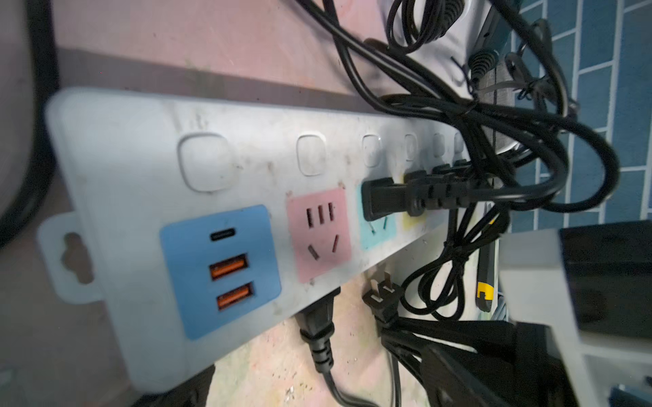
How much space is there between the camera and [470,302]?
0.342 m

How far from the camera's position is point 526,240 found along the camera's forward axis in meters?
0.099

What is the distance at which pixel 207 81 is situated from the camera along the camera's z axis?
9.2 centimetres

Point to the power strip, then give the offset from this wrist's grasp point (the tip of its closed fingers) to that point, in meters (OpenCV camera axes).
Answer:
(141, 165), offset (-0.048, -0.064, -0.034)

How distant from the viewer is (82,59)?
69 mm

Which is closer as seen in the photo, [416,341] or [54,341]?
[54,341]

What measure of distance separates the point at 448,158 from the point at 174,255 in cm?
18.6

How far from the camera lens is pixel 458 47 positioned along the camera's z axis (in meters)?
0.258

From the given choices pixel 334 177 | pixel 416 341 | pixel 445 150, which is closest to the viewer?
pixel 334 177

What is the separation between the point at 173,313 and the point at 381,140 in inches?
4.57

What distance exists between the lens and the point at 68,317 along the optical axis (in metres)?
0.070

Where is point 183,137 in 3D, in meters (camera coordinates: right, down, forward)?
(-0.040, -0.022, 0.068)

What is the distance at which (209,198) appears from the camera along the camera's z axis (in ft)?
0.236

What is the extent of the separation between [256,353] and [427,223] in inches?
5.23

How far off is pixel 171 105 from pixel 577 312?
0.144 m

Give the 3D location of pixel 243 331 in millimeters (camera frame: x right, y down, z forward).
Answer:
(-25, 36, 78)

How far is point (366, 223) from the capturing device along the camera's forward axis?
0.390 ft

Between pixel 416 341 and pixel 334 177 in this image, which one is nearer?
pixel 334 177
